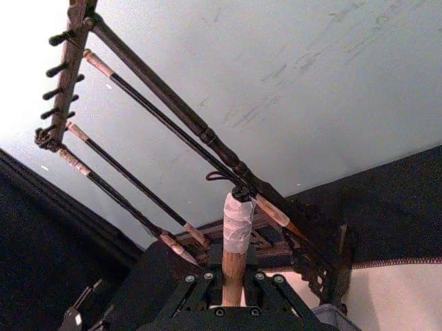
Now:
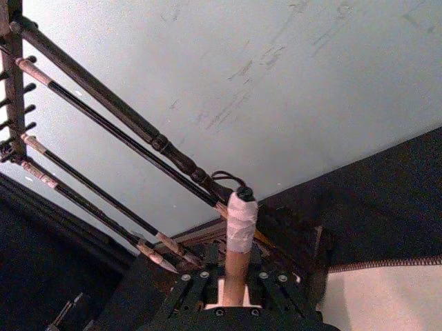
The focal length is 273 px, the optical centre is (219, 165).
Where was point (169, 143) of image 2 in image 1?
[216, 137]
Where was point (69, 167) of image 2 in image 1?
[108, 156]
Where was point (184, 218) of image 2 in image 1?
[198, 214]
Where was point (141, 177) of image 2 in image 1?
[159, 172]
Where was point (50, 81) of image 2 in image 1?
[112, 73]
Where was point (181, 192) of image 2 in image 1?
[199, 189]
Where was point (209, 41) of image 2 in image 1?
[246, 43]
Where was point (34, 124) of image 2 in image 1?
[74, 113]
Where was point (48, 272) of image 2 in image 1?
[58, 261]
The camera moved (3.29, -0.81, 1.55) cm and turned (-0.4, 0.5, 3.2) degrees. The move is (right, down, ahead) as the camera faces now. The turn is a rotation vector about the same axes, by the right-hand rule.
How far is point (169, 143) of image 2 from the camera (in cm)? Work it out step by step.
Match in image 1: (216, 137)
Lens distortion: small
Corrected for the turn = (216, 137) rotated by (0.4, -0.5, -3.2) degrees = (212, 135)
Shift in x = 212 - 169 = 43 px
Pixels from centre = 212 - 219 = -7 px
Depth = (focal length * move right - pixels from centre * move ahead) / shift = (273 * 3.29 - (-7) * 1.55) / 43 = (898.17 - (-10.85)) / 43 = 909.02 / 43 = 21.1 cm
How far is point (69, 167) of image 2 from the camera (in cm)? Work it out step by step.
Match in image 1: (108, 156)
Lens distortion: small
Corrected for the turn = (108, 156) rotated by (0.4, -0.5, -3.2) degrees = (105, 160)
Shift in x = 105 - 69 = 36 px
Pixels from centre = 105 - 219 = -114 px
Depth = (focal length * move right - pixels from centre * move ahead) / shift = (273 * 3.29 - (-114) * 1.55) / 36 = (898.17 - (-176.7)) / 36 = 1074.87 / 36 = 29.9 cm
